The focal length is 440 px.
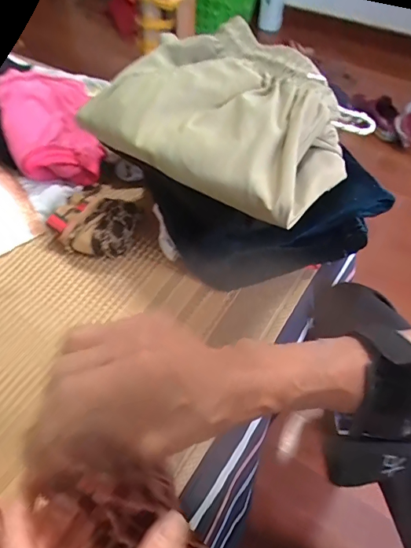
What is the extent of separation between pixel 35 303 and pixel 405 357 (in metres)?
0.375

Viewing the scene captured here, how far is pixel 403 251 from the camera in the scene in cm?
123.2

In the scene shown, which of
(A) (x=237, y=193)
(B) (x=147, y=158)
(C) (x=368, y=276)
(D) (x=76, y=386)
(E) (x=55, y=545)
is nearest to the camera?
(D) (x=76, y=386)

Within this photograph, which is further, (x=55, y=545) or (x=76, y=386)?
(x=55, y=545)

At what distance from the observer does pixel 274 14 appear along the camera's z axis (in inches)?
68.43

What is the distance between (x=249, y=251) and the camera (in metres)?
0.456

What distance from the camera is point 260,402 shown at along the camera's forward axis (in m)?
0.249

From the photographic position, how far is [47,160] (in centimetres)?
51.6

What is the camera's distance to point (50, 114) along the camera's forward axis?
0.531 m

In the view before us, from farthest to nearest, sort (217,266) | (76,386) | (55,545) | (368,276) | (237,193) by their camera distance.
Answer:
(368,276) > (217,266) > (237,193) > (55,545) > (76,386)

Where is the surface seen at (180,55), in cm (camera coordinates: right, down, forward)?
(-2.6, -22.5, 45.1)

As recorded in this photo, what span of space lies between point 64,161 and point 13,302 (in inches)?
7.02

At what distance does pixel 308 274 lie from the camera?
0.478 metres

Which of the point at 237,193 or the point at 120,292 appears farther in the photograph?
the point at 120,292

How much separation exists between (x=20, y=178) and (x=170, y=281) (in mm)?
231

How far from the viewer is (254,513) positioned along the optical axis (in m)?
0.705

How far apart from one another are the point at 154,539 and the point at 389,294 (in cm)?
115.6

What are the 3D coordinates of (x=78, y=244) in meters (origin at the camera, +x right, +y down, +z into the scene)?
(-0.142, -0.033, 0.488)

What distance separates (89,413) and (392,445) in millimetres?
190

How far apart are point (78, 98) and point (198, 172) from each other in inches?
11.15

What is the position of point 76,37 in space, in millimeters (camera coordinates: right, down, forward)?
(-512, -939, 1742)

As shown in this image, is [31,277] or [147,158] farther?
[31,277]

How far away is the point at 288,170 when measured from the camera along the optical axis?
356mm
